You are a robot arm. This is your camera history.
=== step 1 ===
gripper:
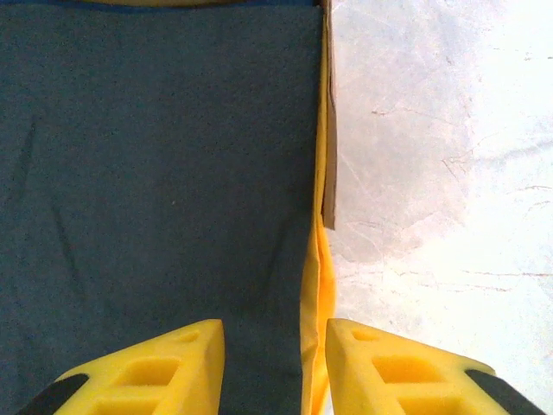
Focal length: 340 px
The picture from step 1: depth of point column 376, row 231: 14 cm
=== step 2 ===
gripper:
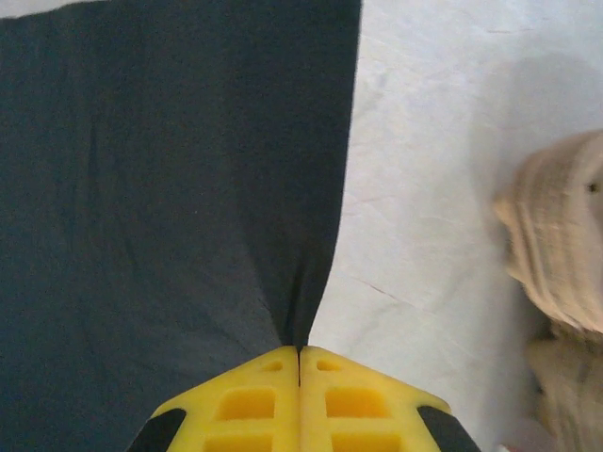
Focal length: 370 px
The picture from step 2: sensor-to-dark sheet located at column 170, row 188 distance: 21 cm
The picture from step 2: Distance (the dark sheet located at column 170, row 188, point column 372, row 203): 13 cm
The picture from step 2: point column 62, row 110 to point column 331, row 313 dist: 19 cm
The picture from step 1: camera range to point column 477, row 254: 14 cm
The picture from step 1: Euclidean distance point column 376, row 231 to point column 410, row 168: 3 cm
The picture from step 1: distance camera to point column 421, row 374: 7 cm
